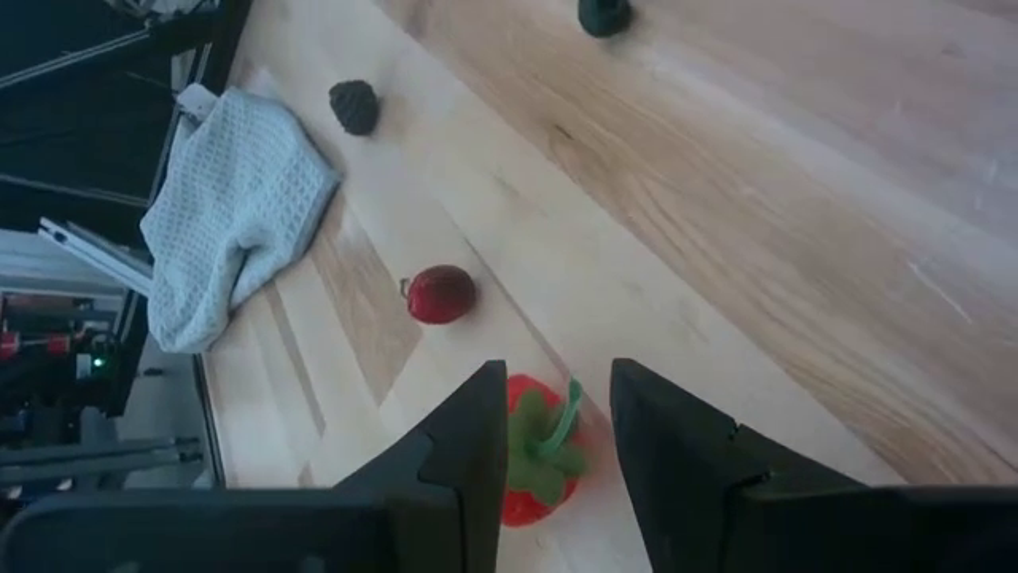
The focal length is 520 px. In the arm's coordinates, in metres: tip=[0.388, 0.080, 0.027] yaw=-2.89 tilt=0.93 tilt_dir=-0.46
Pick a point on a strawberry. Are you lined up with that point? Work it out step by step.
Strawberry: pixel (533, 454)
Spot straight below the gripper: (659, 381)
Offset right in the picture ≈ -0.020 m
Offset up in the picture ≈ -0.018 m
Picture right, in the arm's axes = (cos(yaw), sin(yaw)) = (cos(-2.89), sin(-2.89)) = (-0.969, -0.249)
Picture up, in the arm's axes = (-sin(yaw), cos(yaw)) = (0.249, -0.969)
Move = offset right × picture right + offset up × picture up = -0.020 × (-0.969, -0.249) + (-0.018) × (0.249, -0.969) = (0.015, 0.022) m
Target = tip + move = (0.388, 0.080) + (0.015, 0.022) = (0.403, 0.102) m
Length of the move = √(0.015² + 0.022²) = 0.027 m
Lined up (within 0.02 m)? 0.027 ≥ 0.02, so no
